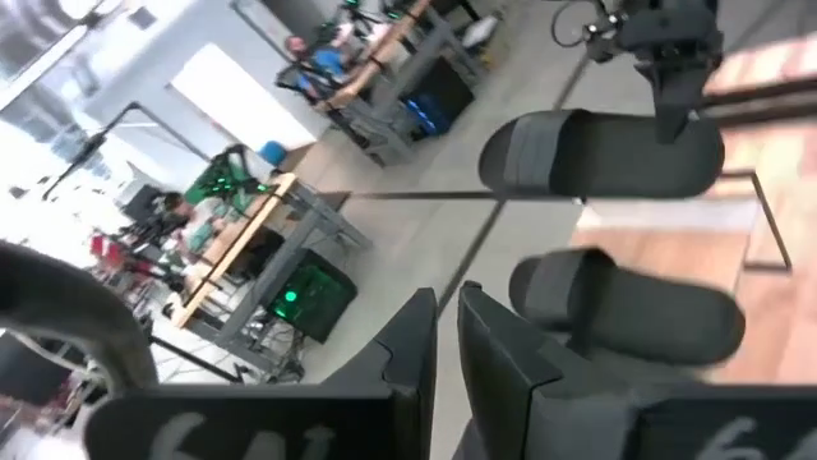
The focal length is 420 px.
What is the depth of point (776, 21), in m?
1.903
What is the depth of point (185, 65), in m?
5.066
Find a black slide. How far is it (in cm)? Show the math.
Position in the image: (582, 153)
Endpoints: (600, 197), (601, 114)
Apparent size = sqrt((601 - 600)^2 + (197 - 114)^2) = 83 px
Real size: about 9.0 cm
Distance from the camera = focal length * real size / apparent size = 420 * 9.0 / 83 = 45.5 cm
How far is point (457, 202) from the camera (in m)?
2.832
